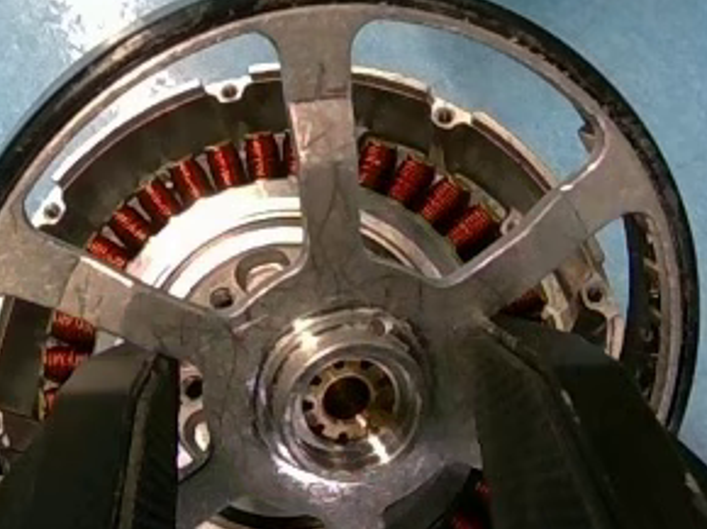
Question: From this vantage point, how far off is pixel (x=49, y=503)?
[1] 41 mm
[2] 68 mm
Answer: 2

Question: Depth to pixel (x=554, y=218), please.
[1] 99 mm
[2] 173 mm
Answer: 1

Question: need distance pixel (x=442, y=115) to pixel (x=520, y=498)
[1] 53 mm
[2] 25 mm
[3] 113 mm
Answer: 1

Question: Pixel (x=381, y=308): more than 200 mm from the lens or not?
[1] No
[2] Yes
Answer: 1

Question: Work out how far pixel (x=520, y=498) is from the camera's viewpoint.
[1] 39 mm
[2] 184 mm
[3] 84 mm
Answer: 3

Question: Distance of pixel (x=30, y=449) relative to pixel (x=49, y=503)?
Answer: 7 mm.

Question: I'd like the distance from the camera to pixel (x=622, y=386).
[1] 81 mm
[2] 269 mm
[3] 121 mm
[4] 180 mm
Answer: 1

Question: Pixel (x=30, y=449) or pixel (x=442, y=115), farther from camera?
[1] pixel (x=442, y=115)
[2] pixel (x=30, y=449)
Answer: 1

